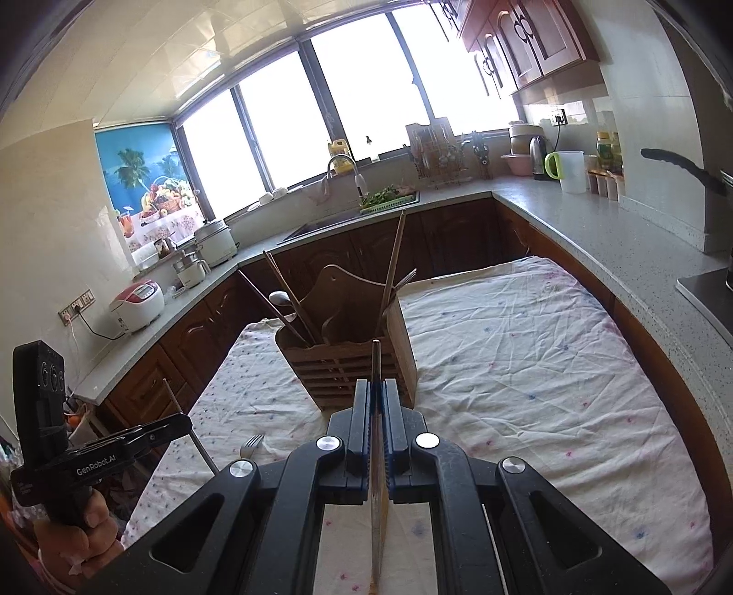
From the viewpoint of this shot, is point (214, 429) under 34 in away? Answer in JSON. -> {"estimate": true}
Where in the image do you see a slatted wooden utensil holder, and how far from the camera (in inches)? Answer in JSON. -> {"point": [348, 362], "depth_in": 12.8}
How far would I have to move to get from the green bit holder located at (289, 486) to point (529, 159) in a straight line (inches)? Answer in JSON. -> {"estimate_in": null}
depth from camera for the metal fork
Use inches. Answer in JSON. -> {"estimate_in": 13.9}
